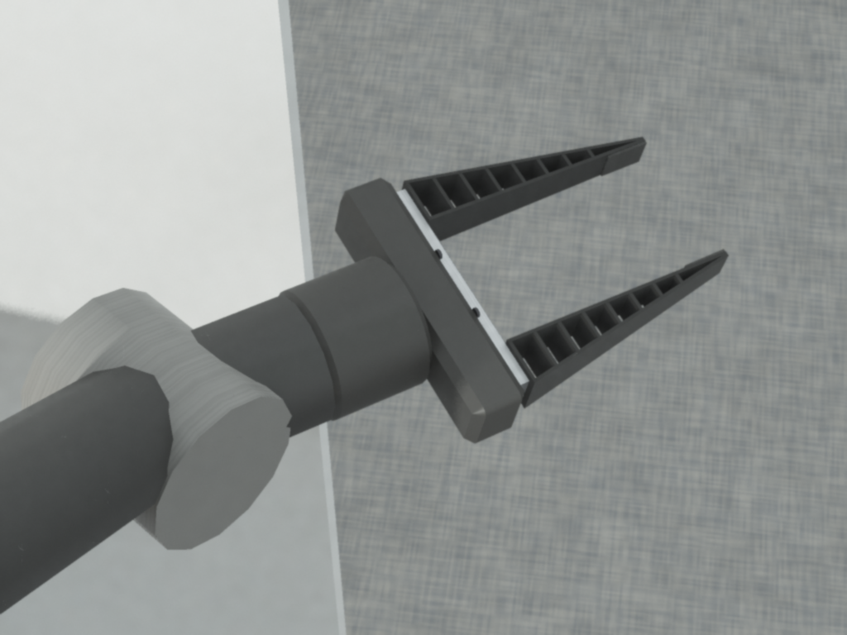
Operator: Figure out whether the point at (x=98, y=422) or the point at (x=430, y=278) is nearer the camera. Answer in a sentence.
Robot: I'd say the point at (x=98, y=422).
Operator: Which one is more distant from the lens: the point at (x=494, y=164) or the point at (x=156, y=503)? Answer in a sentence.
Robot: That's the point at (x=494, y=164).
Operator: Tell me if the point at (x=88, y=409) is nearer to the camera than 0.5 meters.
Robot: No
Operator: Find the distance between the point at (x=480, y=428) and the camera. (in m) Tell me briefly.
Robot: About 0.802 meters from the camera.
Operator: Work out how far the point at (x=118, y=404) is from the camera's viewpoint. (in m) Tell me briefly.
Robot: Roughly 0.718 meters.
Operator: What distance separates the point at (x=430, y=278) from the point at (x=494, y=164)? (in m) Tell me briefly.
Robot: Approximately 0.077 meters.
